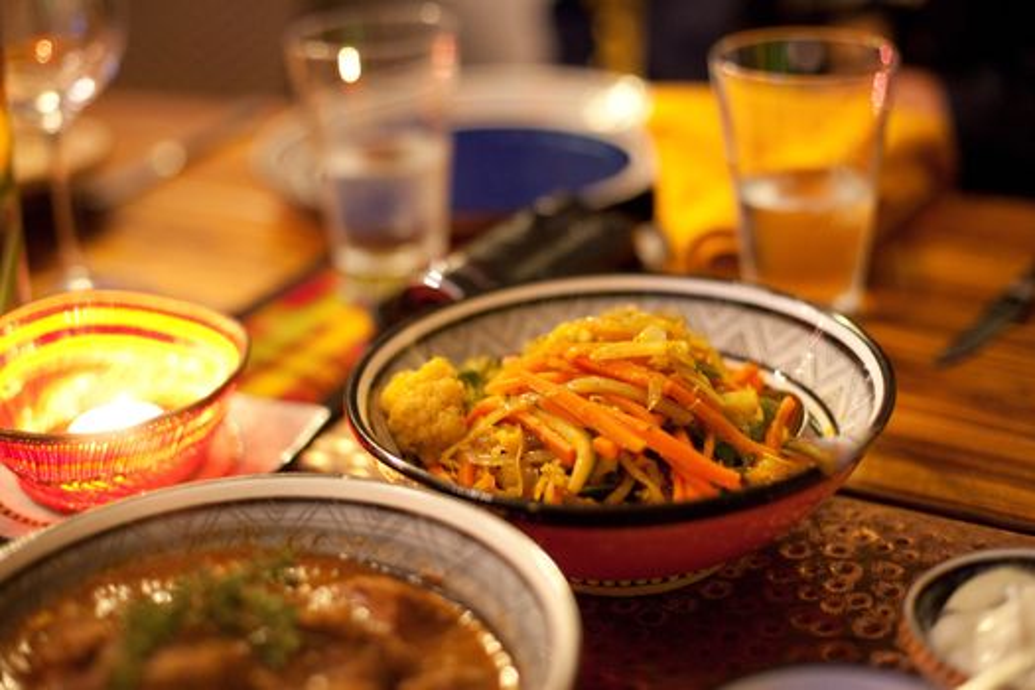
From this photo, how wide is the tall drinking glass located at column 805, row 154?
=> 6.8 cm.
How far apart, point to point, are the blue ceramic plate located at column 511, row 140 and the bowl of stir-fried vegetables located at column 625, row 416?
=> 39.5 cm.
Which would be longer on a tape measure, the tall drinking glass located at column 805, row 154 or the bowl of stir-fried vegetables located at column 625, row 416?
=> The bowl of stir-fried vegetables.
